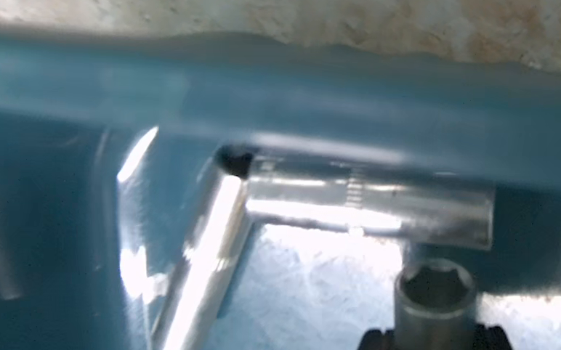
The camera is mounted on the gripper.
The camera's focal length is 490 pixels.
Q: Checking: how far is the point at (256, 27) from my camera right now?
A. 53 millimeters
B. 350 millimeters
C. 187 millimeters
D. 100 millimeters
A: D.
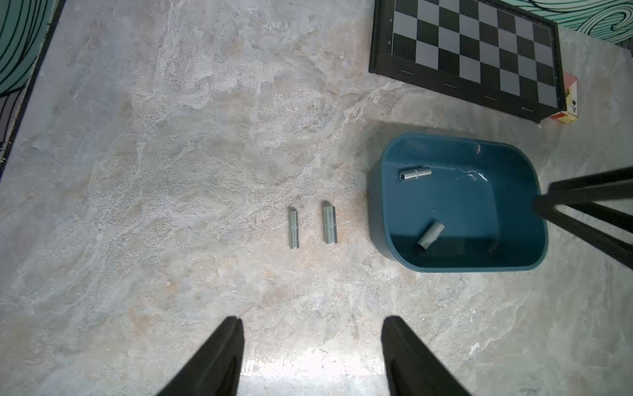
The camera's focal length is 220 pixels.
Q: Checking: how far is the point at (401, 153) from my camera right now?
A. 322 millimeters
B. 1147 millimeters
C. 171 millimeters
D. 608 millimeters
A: A.
